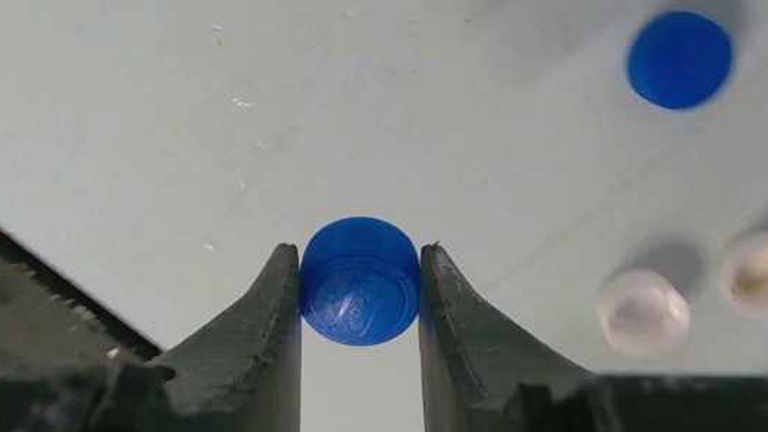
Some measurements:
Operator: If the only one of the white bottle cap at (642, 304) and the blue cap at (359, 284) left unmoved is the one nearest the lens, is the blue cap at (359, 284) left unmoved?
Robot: yes
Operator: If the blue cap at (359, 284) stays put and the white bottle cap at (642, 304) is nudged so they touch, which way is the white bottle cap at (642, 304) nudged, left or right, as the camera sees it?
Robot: left
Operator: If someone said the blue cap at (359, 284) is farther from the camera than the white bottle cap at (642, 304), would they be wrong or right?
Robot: wrong
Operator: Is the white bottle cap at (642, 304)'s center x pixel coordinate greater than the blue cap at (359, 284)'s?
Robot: yes
